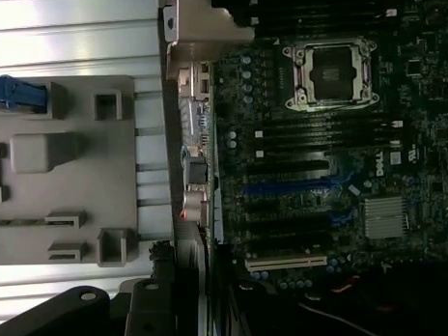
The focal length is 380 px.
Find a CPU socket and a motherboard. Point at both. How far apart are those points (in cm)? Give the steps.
CPU socket: at (331, 67), depth ≈ 40.1 cm
Motherboard: at (336, 109), depth ≈ 40.4 cm
Offset in the image plane ≈ 4.5 cm
Depth offset = 40.4 − 40.1 = 0.3 cm
Distance = √(offset in the image plane² + depth offset²) = √(4.5² + 0.3²) = 4.5 cm
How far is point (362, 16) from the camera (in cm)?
39.8
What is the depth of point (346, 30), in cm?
39.9
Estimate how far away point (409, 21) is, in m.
0.403
